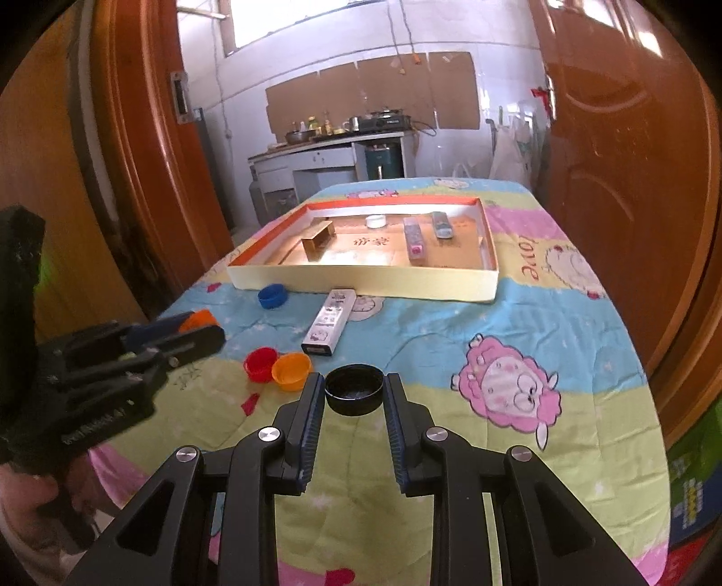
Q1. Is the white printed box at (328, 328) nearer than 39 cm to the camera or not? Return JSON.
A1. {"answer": true}

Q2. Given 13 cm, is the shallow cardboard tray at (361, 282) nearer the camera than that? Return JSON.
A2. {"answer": false}

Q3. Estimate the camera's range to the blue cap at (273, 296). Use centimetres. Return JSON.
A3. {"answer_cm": 29.5}

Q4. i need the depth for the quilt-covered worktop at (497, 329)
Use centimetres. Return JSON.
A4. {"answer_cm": 20.3}

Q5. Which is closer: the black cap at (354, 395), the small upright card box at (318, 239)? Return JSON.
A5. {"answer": "black cap"}

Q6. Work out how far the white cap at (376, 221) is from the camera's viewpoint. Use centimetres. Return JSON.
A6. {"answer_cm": 39.7}

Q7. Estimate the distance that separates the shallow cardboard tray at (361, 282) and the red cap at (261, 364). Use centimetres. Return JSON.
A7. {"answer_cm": 11.9}

